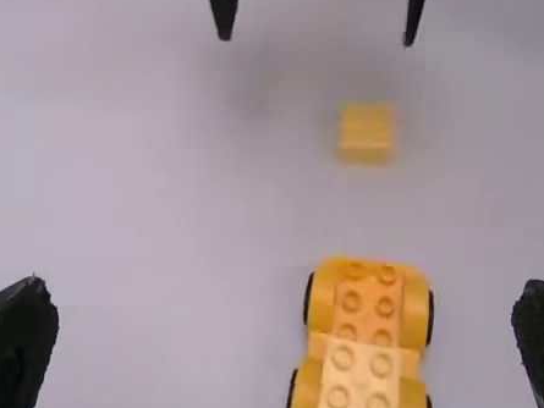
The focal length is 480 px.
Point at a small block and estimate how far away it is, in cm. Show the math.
Pixel: (366, 133)
Opposite edges: (366, 104), (366, 164)
Size in the image = 164 - 104 = 60 px
Real size ≈ 4.0 cm
Distance = focal length × real size / size in the image = 480 × 4.0 / 60 = 32.0 cm
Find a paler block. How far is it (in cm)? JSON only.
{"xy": [358, 378], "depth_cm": 19.5}
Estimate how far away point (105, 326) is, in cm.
25.9
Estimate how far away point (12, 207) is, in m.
0.317
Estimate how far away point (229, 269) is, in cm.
27.4
